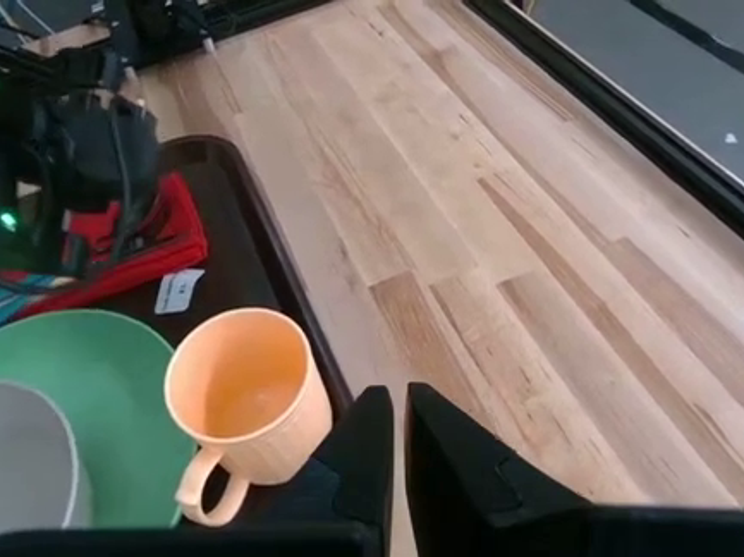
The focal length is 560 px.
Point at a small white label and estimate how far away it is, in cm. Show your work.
Position in the image: (179, 282)
Edges: (166, 313), (185, 269)
Size in the image = √((185 − 166)² + (313 − 269)²) = 48 px
Actual size ≈ 4.3 cm
Distance from the camera = focal length × actual size / size in the image = 560 × 4.3 / 48 = 50.2 cm
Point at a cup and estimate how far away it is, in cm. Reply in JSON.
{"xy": [248, 403], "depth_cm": 38.2}
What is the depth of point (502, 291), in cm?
43.2
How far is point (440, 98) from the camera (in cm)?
58.4
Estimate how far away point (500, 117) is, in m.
0.553
